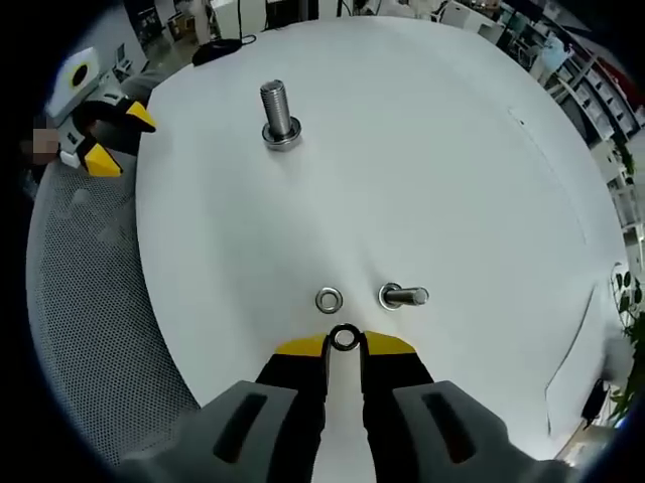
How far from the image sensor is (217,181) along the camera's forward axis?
177 mm

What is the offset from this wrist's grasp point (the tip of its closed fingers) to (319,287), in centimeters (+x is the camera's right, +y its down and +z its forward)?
(-2.4, -2.0, 2.8)

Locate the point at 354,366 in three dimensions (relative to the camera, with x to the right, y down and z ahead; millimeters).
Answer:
(13, 96, 141)

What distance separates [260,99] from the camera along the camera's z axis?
0.21m

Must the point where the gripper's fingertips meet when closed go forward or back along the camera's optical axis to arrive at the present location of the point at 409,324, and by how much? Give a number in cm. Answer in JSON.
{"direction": "forward", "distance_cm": 2.2}

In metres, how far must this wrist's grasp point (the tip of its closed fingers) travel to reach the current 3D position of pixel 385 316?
0.04

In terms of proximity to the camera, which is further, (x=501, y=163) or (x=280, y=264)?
(x=501, y=163)

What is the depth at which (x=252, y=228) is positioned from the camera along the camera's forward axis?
0.545 feet

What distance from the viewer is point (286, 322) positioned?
0.15 meters

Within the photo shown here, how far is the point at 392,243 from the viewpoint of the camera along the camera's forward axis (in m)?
0.17

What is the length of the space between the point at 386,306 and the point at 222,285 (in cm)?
13.1

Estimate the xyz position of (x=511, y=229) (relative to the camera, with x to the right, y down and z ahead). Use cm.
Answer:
(18.9, -1.1, 17.3)

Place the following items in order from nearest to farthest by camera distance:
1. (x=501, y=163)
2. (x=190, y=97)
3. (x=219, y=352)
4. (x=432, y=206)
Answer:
(x=219, y=352) → (x=432, y=206) → (x=501, y=163) → (x=190, y=97)

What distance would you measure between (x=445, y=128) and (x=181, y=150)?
1.039 feet

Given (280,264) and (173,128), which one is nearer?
(280,264)

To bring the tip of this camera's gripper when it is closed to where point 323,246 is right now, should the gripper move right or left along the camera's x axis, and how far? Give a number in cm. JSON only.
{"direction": "left", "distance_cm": 2.2}

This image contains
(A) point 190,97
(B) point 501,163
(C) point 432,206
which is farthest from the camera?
(A) point 190,97

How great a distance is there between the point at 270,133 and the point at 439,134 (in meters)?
0.18

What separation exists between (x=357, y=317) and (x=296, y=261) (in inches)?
2.46

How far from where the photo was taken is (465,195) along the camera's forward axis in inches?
7.09

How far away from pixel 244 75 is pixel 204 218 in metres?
0.24

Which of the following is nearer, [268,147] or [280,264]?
[280,264]

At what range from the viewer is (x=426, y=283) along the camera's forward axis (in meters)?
0.16

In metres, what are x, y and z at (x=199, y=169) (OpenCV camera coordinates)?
(-0.144, -0.075, 0.181)

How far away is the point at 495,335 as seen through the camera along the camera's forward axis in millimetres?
146

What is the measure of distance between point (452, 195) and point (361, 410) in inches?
8.13

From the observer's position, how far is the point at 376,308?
15.3cm
